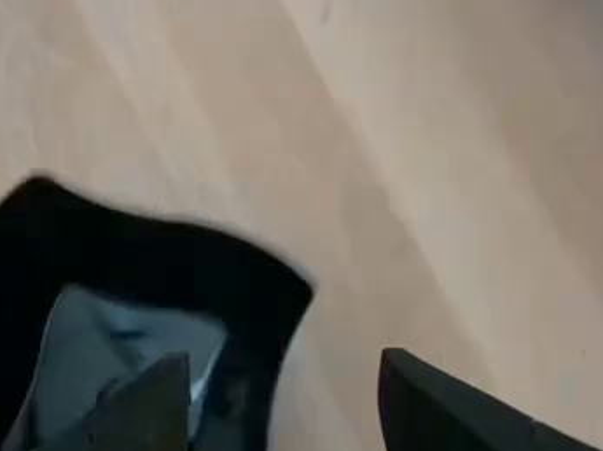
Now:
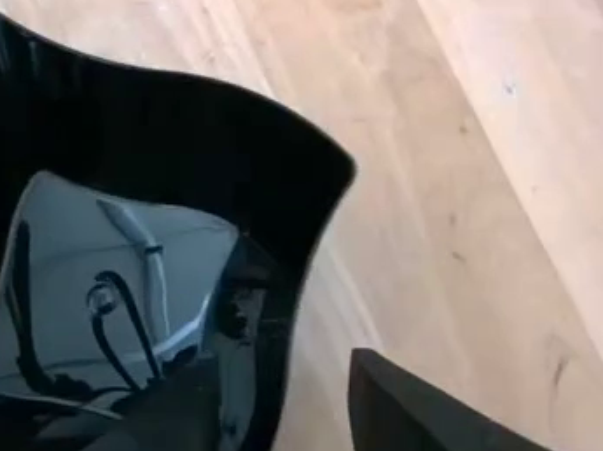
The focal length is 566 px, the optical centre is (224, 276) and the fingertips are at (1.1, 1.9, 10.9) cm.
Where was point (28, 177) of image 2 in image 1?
[60, 287]
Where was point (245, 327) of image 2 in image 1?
[235, 410]
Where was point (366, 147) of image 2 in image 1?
[326, 265]
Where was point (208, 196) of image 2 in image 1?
[202, 304]
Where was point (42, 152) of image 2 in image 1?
[73, 271]
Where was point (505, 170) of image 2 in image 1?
[441, 286]
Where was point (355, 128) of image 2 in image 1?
[318, 249]
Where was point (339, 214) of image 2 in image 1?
[303, 323]
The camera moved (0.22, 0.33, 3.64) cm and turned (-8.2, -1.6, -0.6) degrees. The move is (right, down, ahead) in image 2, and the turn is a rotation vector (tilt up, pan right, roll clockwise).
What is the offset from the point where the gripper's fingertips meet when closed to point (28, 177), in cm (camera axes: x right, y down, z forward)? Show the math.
In image 1: (60, 287)
Lens distortion: small
With the camera's turn undone = (60, 287) rotated by (8.2, 1.6, 0.6) degrees = (76, 204)
Disparity in x = 76 - 28 = 48 px
Pixels from centre = 76 - 224 = -148 px
Depth = (focal length * move right - pixels from centre * move ahead) / disparity = (566 * 0.22 - (-148) * 3.64) / 48 = (124.52 - (-538.72)) / 48 = 663.24 / 48 = 13.8 cm
Right of the camera = (x - centre x) * depth / focal length = (28 - 224) * 13.8 / 566 = -4.8 cm
Down from the camera = (y - centre y) * depth / focal length = (177 - 276) * 13.8 / 566 = -2.4 cm
From the fingertips = (right, down, depth) - fingertips = (-4.8, -2.4, 13.8) - (1.1, 1.9, 10.9) = (-5.9, -4.3, 2.9) cm
Would closing now pinch that exact spot? no
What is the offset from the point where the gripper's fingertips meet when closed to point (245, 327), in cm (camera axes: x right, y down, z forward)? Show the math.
In image 1: (235, 410)
Lens distortion: small
With the camera's turn undone = (235, 410) rotated by (8.2, 1.6, 0.6) degrees = (249, 327)
Disparity in x = 249 - 245 = 4 px, too small to triangulate
Depth by eye ~ 12.9 cm
Right of the camera = (x - centre x) * depth / focal length = (245 - 224) * 12.9 / 566 = 0.5 cm
Down from the camera = (y - centre y) * depth / focal length = (327 - 276) * 12.9 / 566 = 1.2 cm
From the fingertips = (right, down, depth) - fingertips = (0.5, 1.2, 12.9) - (1.1, 1.9, 10.9) = (-0.6, -0.7, 2.0) cm
Would closing now pinch that exact spot? no
